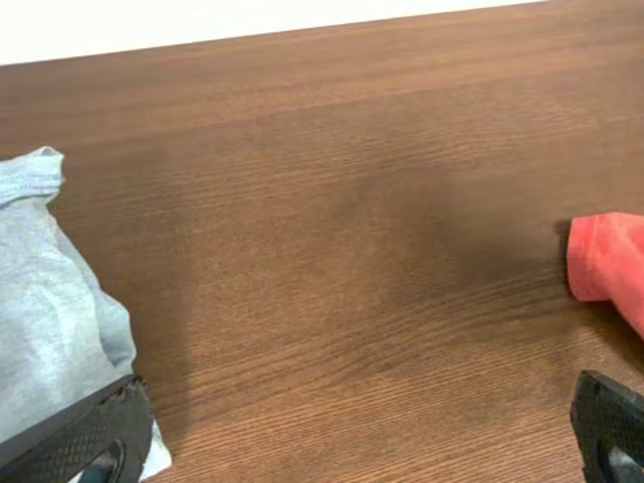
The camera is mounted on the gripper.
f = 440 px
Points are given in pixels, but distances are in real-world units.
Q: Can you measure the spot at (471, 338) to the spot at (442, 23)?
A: approx. 41.4 centimeters
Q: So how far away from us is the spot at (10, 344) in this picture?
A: approx. 21.9 centimeters
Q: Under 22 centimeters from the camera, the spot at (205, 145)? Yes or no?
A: no
